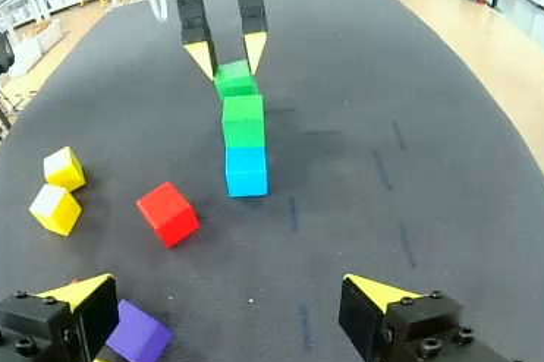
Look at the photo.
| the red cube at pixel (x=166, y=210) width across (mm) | 31 |
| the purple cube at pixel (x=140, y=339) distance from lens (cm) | 15.0 |
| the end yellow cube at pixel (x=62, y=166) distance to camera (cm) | 25.1 |
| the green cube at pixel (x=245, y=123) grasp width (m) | 0.028 |
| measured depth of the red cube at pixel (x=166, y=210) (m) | 0.210 |
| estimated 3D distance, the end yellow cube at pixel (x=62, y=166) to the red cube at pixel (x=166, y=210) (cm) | 12.3 |
